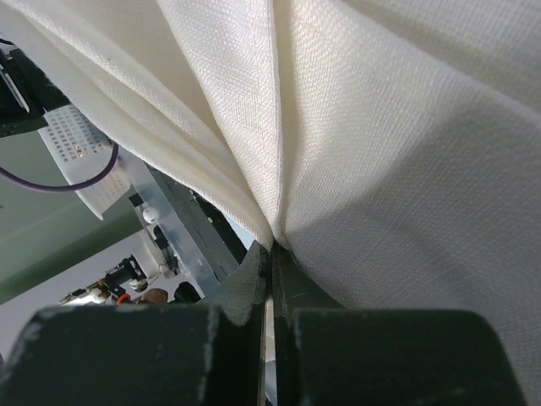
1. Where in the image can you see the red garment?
Not in frame
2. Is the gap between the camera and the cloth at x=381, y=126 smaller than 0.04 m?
No
